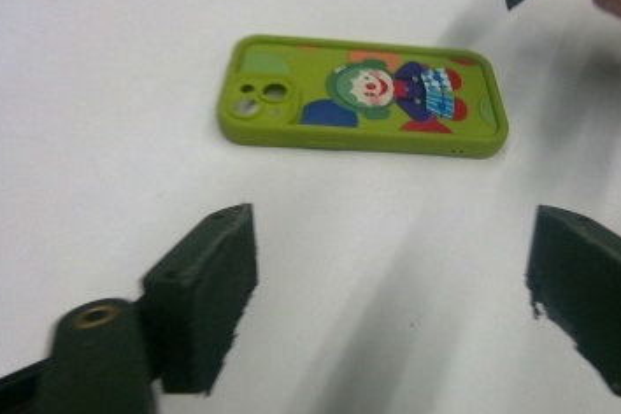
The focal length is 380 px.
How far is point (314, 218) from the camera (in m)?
0.176
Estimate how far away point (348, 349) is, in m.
0.146
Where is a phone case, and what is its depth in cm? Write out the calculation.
Position in the image: (330, 93)
Opposite edges: (222, 88), (501, 103)
Apparent size = √((501 - 222)² + (103 - 88)²) = 279 px
Actual size ≈ 15.1 cm
Depth = focal length · actual size / apparent size = 380 · 15.1 / 279 = 20.6 cm
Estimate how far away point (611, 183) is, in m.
0.204
